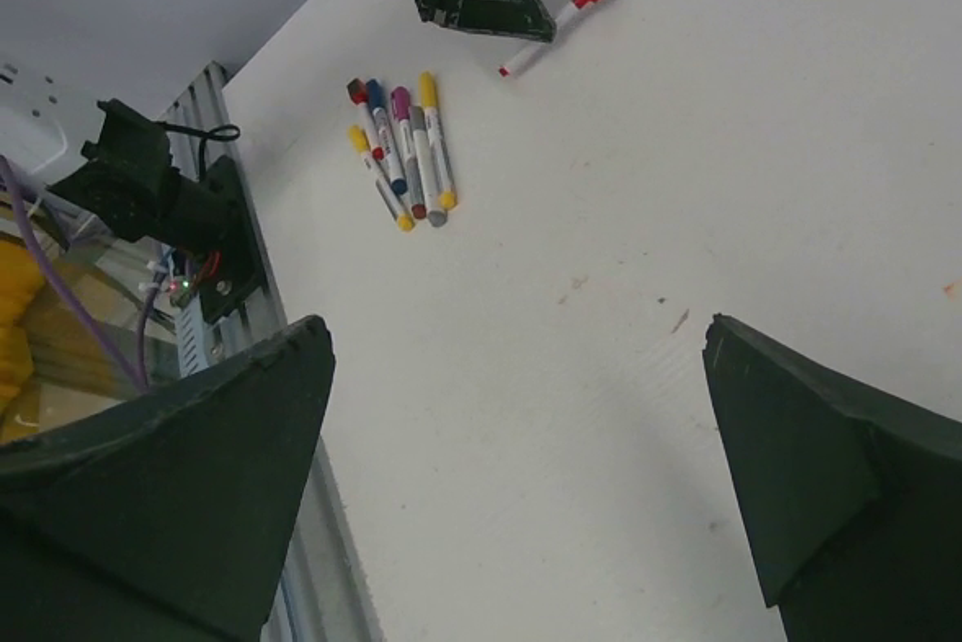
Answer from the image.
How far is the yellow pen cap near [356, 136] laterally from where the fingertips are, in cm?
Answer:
left: 14.1 cm
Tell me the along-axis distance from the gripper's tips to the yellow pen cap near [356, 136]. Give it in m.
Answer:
about 0.335 m
